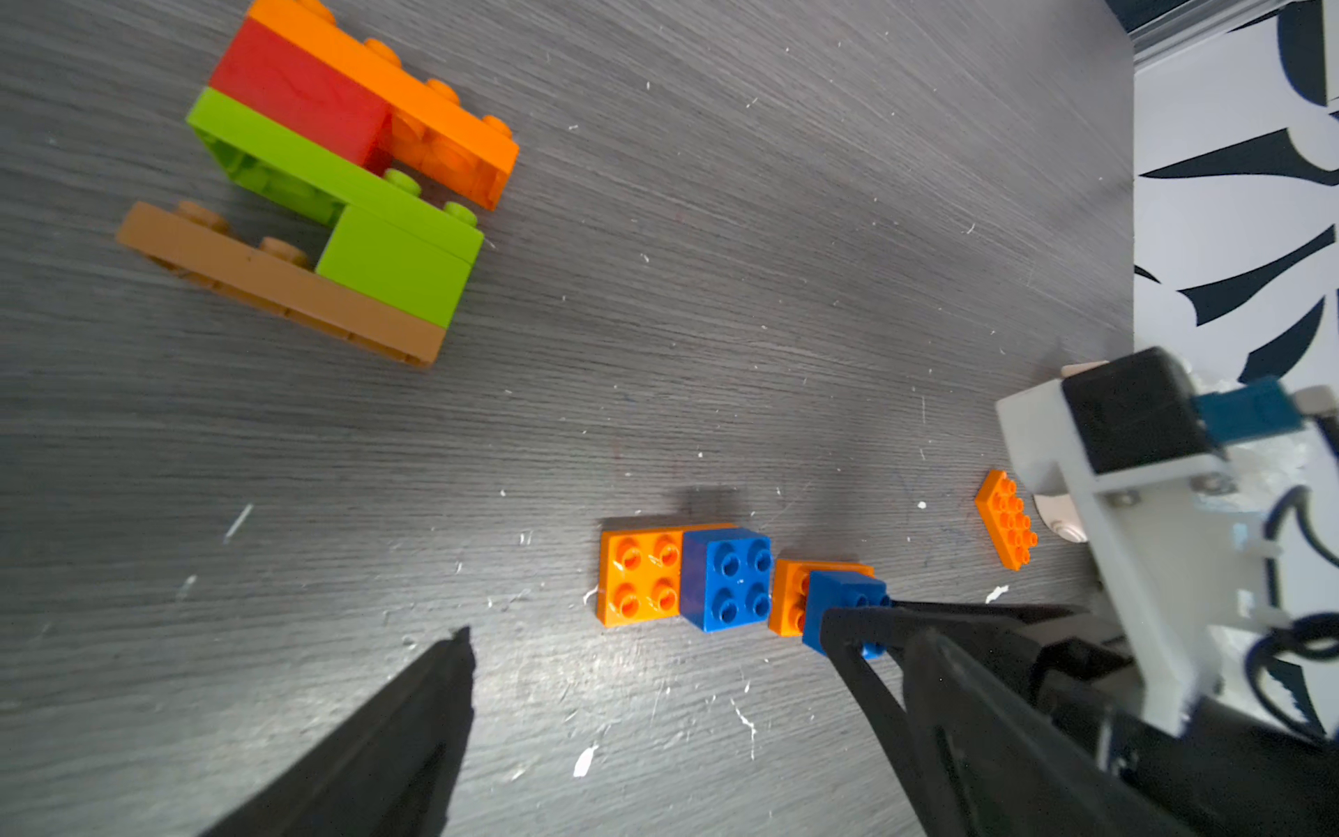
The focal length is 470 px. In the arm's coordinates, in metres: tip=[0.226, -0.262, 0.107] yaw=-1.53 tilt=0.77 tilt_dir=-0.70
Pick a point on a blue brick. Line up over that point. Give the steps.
Blue brick: at (727, 556)
Where the gripper would land: (542, 566)
Error right in the image ≈ 0.059 m
Error up in the image ≈ 0.004 m
Image right, in the arm's axes = (cos(yaw), sin(yaw)) = (cos(-1.53), sin(-1.53)) = (0.041, -0.999)
Image up, in the arm's axes = (-sin(yaw), cos(yaw)) = (0.999, 0.041)
Move = error right * image right + error up * image up = 0.059 * (0.041, -0.999) + 0.004 * (0.999, 0.041) = (0.006, -0.059) m
New position = tip + move = (0.226, -0.262) + (0.006, -0.059) = (0.232, -0.321) m
Length of the move = sqrt(0.006^2 + (-0.059)^2) = 0.059 m
Lined up before moving (within 0.02 m)? 0.059 >= 0.02, so no
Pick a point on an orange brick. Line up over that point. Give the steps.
Orange brick: at (997, 498)
Where the gripper would land: (542, 566)
Error right in the image ≈ 0.311 m
Error up in the image ≈ 0.005 m
Image right, in the arm's axes = (cos(yaw), sin(yaw)) = (cos(-1.53), sin(-1.53)) = (0.041, -0.999)
Image up, in the arm's axes = (-sin(yaw), cos(yaw)) = (0.999, 0.041)
Move = error right * image right + error up * image up = 0.311 * (0.041, -0.999) + 0.005 * (0.999, 0.041) = (0.018, -0.310) m
New position = tip + move = (0.226, -0.262) + (0.018, -0.310) = (0.244, -0.572) m
Length of the move = sqrt(0.018^2 + (-0.310)^2) = 0.311 m
Lined up before moving (within 0.02 m)? 0.311 >= 0.02, so no
